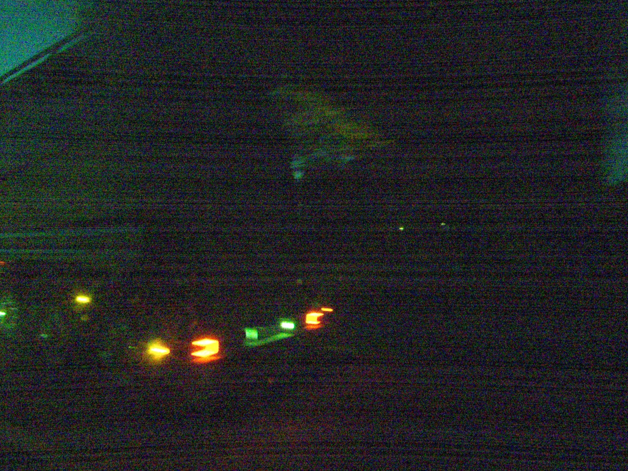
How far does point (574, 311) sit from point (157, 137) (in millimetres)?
9336

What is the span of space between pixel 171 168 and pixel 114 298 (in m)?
1.35

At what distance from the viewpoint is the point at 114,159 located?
375cm

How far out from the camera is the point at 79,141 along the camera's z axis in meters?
4.06

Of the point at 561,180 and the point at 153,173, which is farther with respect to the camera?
the point at 561,180

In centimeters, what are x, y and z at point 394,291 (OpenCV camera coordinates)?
(249, 167, 1179)

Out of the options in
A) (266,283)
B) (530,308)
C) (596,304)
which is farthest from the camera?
(530,308)

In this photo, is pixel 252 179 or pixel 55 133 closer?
pixel 252 179

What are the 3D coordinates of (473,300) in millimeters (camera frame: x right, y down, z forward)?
(4428, 1733, 10522)

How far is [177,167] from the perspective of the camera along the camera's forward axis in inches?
145

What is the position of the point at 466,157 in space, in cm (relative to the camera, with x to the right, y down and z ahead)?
(546, -266, 1365)

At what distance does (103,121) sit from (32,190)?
1.76m

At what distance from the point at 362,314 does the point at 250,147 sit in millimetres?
6171

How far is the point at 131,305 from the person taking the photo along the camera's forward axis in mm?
3630

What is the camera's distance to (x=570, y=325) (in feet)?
23.3

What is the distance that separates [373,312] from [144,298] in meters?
6.42

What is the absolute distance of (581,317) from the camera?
780cm

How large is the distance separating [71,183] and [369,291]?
935 centimetres

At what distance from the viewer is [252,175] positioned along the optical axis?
3.54 meters

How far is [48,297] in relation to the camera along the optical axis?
173 inches

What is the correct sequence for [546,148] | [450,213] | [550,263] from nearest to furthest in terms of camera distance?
[550,263] → [546,148] → [450,213]

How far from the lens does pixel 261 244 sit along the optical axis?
3.52 meters

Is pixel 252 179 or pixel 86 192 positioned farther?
pixel 86 192
